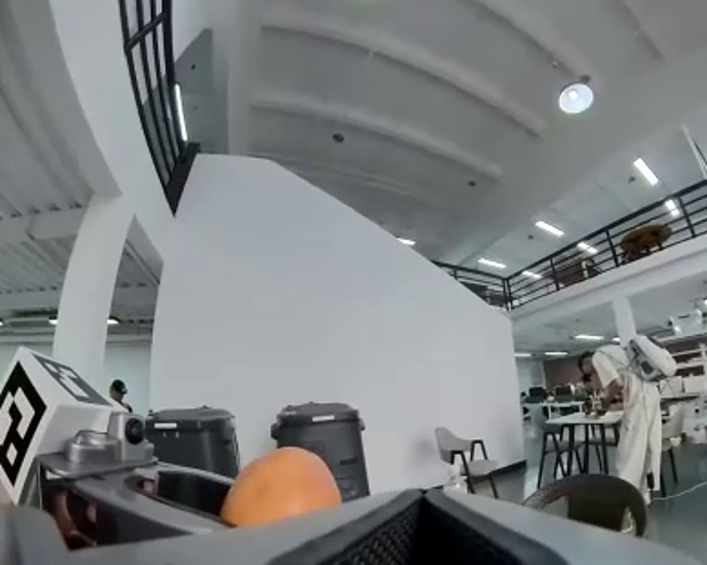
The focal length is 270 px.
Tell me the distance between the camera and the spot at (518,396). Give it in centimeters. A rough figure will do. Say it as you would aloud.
Two hundred seventy-nine centimetres.
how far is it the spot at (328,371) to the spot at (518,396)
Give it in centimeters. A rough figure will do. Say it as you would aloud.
Two hundred forty centimetres.
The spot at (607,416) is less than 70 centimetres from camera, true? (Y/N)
N.
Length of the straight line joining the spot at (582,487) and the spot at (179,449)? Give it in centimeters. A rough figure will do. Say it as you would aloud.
One hundred ninety-eight centimetres.
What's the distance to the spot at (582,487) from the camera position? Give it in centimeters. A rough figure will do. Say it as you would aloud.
Sixty-five centimetres.
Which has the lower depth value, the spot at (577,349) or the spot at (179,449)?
The spot at (179,449).
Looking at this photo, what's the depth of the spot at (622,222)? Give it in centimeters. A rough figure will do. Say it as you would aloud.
Three hundred eighteen centimetres.
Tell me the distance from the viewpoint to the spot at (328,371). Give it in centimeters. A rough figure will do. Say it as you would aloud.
Two hundred thirty-one centimetres.
